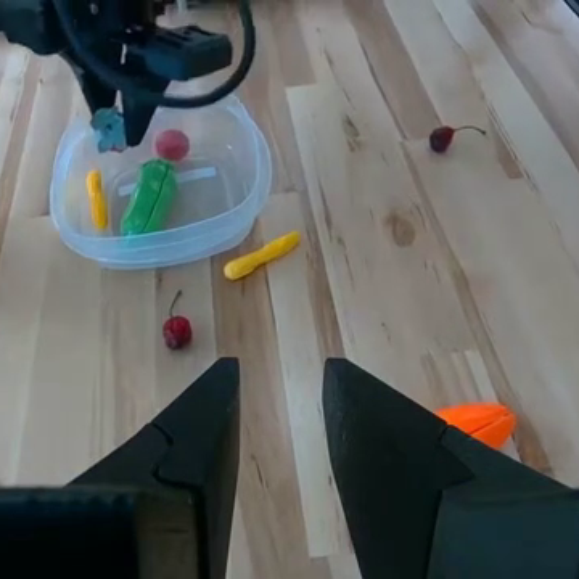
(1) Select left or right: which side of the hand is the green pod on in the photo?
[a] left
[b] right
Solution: [a]
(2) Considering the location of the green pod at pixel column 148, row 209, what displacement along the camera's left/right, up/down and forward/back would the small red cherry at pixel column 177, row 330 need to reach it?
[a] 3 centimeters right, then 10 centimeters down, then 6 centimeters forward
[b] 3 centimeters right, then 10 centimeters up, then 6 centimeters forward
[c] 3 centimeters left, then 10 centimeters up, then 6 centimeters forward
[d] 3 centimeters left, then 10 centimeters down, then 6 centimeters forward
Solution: [c]
